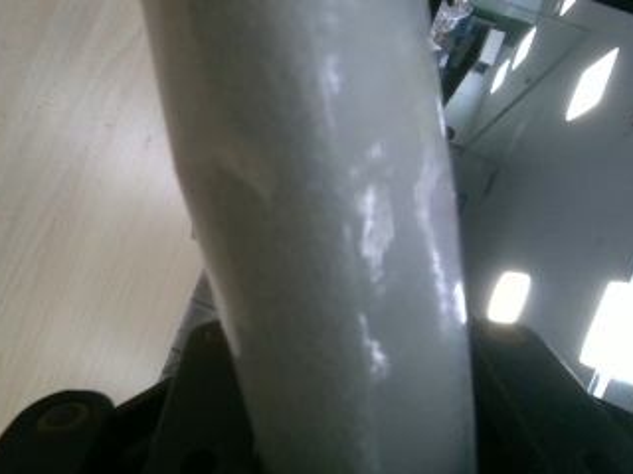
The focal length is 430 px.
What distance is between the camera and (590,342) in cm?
300.7

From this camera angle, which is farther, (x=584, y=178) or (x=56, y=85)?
(x=584, y=178)

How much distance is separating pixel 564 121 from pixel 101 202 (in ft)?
13.27

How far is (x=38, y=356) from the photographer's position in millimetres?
311

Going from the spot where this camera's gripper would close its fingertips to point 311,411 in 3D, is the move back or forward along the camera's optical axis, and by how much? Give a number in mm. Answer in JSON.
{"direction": "back", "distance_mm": 54}

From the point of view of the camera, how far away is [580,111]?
3512 millimetres

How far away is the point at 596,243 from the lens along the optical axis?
312.8 centimetres

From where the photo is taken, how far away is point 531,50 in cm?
368.4

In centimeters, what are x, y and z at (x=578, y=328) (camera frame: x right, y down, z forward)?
(185.8, 65.4, 312.1)

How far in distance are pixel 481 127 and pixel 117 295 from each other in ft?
13.36

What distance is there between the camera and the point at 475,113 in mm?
3937

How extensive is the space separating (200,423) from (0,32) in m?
0.22

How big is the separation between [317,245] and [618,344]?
3.51m

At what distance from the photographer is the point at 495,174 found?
397.0cm

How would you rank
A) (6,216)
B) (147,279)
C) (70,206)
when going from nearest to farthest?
(6,216), (70,206), (147,279)

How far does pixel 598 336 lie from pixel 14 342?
346.9 cm

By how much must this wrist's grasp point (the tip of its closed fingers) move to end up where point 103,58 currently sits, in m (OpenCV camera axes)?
(-0.138, -0.119, 0.150)

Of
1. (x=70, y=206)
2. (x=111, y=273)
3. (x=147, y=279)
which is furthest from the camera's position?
(x=147, y=279)

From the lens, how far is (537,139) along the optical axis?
3778mm

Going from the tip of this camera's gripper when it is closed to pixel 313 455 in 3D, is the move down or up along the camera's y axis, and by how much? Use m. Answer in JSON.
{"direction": "down", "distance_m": 0.024}

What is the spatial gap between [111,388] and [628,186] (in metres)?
3.50

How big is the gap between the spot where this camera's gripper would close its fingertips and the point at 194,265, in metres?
0.52

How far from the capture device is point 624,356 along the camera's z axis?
9.316 ft

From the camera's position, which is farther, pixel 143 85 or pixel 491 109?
pixel 491 109

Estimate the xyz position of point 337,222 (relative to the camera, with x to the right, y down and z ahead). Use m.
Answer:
(0.003, -0.002, 0.054)

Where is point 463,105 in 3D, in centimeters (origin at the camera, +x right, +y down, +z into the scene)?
(132.2, -118.7, 392.4)
